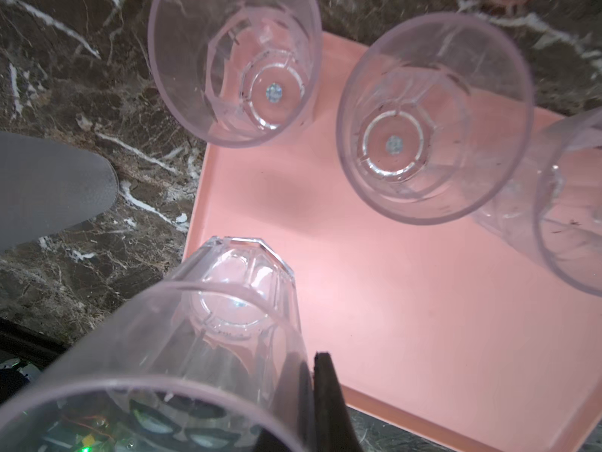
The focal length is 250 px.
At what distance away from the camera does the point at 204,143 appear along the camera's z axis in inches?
8.81

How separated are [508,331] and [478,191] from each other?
167 millimetres

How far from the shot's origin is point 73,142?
243 millimetres

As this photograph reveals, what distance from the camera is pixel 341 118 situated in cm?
11.8

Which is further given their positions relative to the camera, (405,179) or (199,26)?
(405,179)

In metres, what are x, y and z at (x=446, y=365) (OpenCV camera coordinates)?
(0.133, 0.119, 0.227)

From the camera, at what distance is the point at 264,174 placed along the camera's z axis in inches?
8.55

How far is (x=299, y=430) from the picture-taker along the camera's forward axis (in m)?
0.063

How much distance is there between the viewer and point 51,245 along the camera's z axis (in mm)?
271

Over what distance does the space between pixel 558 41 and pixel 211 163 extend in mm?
270

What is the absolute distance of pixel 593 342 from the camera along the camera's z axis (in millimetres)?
203

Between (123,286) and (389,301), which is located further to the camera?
(123,286)

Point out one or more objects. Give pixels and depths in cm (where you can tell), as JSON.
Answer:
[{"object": "marble table", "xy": [64, 98], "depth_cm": 23.5}, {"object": "tray", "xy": [417, 313], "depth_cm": 22.2}, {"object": "frosted glass", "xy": [25, 187]}, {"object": "clear ribbed glass", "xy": [166, 344]}]

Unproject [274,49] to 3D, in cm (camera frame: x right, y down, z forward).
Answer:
(-2.0, -12.6, 19.3)

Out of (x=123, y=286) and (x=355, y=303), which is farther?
(x=123, y=286)

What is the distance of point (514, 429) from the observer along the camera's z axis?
22.9 centimetres

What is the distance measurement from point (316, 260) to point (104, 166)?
0.685 ft

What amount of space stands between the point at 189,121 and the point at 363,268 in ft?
0.548
